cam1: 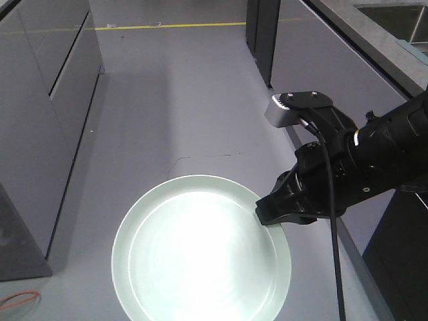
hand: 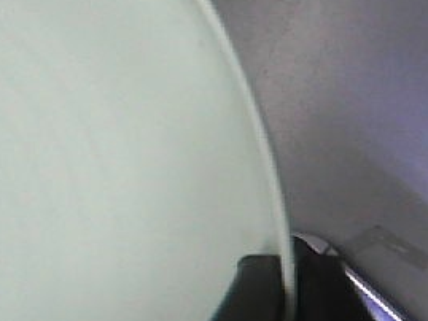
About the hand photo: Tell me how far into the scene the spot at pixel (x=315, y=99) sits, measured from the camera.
116.1 cm
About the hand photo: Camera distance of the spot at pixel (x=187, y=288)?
14.3 cm
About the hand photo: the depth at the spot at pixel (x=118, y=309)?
15.0 cm
